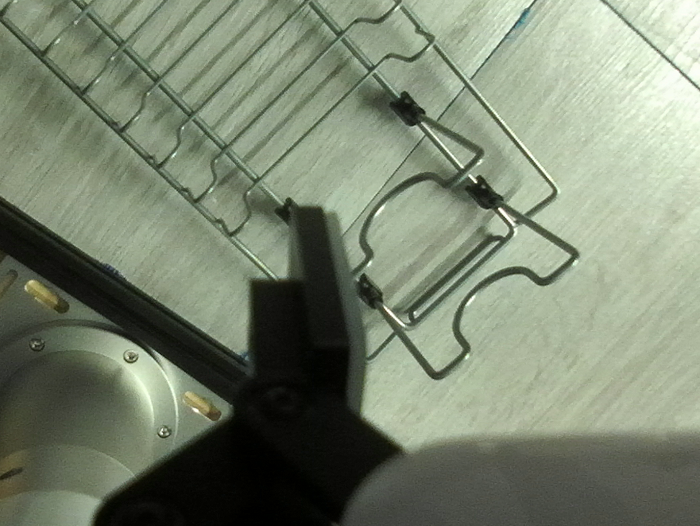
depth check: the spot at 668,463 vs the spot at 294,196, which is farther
spot at 294,196

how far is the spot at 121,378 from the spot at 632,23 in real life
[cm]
35.4

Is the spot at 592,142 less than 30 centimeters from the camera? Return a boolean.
false

